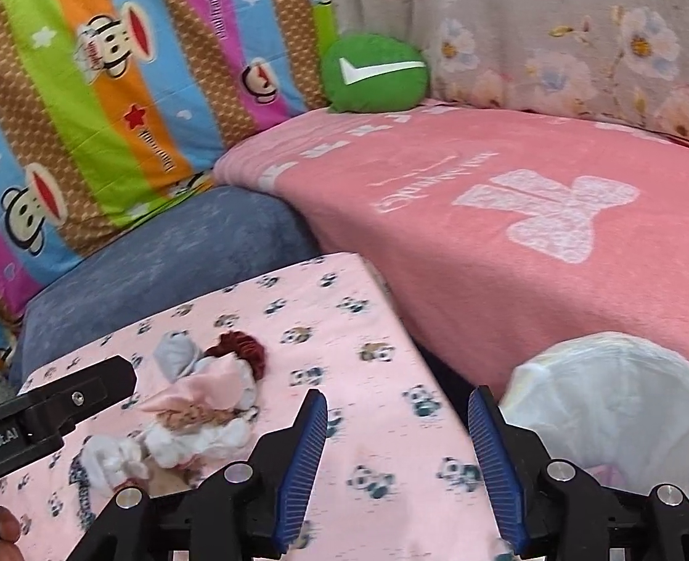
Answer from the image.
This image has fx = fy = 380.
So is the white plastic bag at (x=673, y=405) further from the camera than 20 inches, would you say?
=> no
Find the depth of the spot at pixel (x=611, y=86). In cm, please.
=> Estimated at 67 centimeters.
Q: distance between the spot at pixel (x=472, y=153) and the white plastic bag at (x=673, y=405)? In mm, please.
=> I get 563 millimeters.
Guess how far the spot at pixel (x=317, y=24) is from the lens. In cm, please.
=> Maybe 106 centimeters.
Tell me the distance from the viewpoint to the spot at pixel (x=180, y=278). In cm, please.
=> Its depth is about 70 centimeters.
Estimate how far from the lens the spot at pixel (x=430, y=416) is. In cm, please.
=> It's roughly 31 centimeters from the lens.
